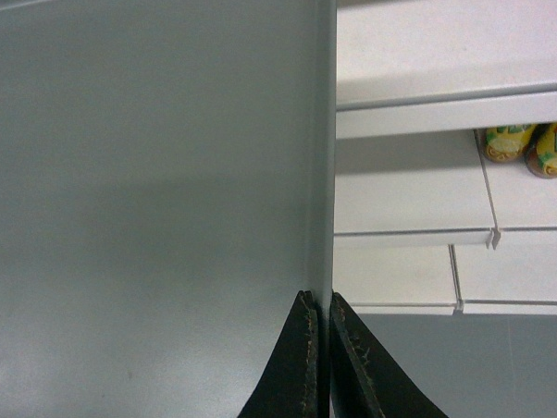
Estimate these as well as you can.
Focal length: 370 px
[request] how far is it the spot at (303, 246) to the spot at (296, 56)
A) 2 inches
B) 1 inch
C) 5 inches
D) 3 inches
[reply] D)
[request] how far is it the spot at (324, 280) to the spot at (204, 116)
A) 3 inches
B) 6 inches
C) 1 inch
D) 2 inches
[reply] A)
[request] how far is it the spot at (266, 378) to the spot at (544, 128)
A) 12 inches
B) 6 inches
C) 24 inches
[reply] C)
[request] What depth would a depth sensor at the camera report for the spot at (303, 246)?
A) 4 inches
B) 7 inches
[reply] A)
